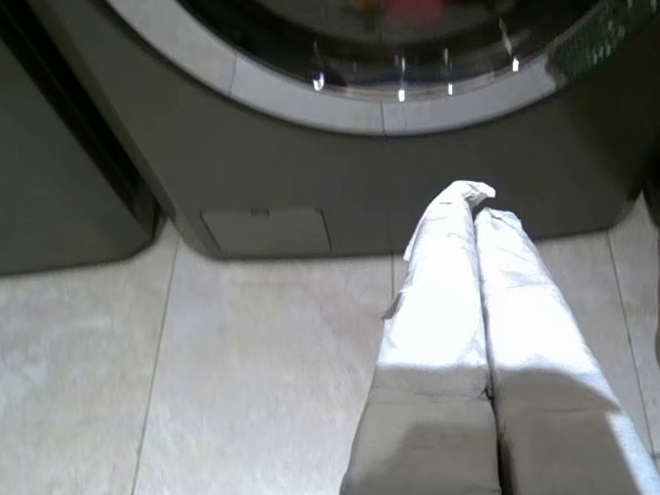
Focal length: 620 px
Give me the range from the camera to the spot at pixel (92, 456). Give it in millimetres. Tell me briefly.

The estimated depth of the spot at pixel (92, 456) from the camera is 833 mm.

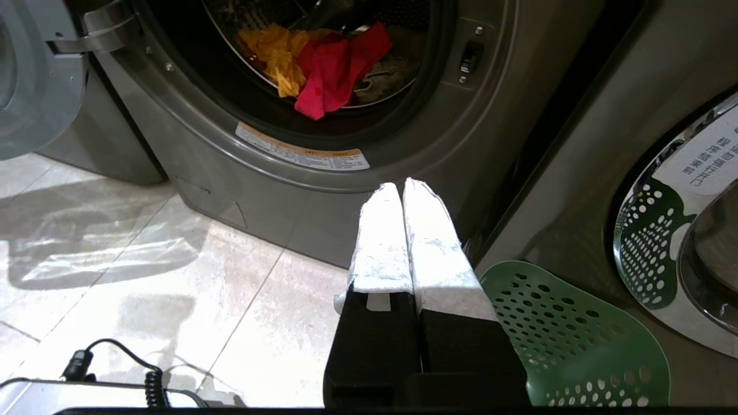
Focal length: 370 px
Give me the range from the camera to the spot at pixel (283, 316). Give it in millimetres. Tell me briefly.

The estimated depth of the spot at pixel (283, 316) from the camera is 778 mm.

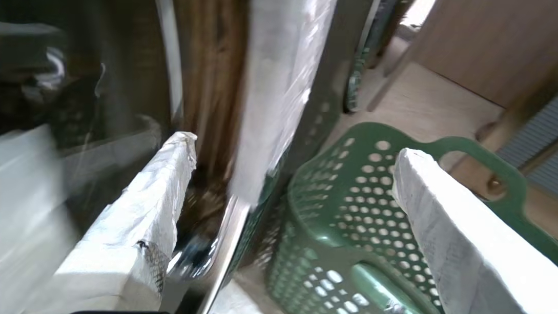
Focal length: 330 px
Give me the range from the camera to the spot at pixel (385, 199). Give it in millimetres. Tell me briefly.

The estimated depth of the spot at pixel (385, 199) from the camera is 566 mm.

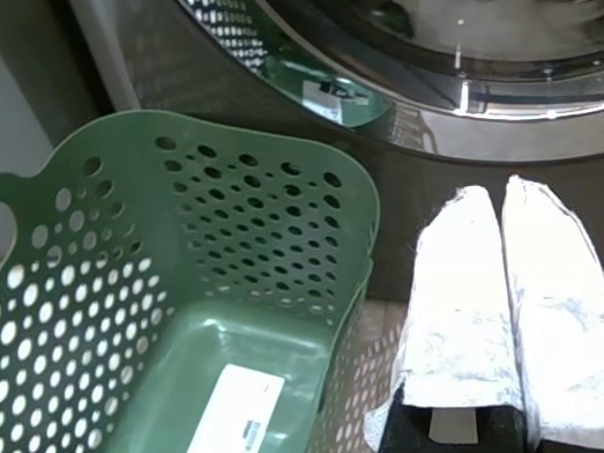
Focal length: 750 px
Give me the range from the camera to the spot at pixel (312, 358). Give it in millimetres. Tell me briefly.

The estimated depth of the spot at pixel (312, 358) from the camera is 839 mm.

